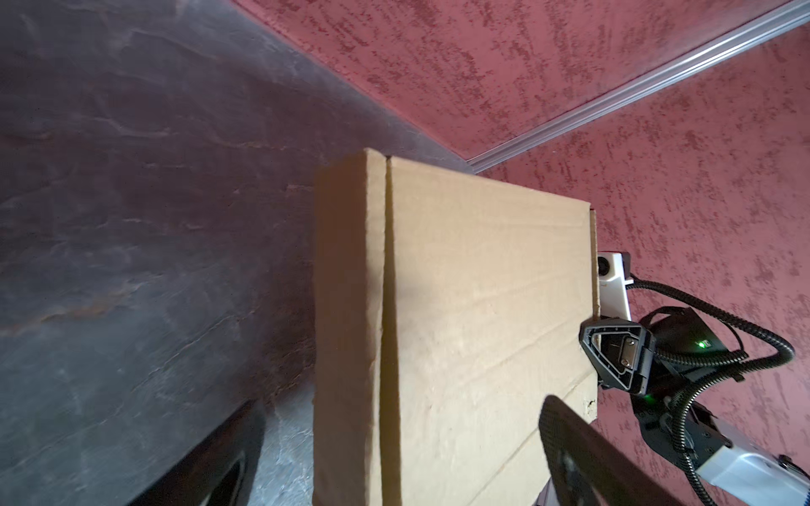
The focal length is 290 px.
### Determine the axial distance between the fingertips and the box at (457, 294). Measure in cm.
~4.2 centimetres.

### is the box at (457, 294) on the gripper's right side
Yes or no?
Yes.

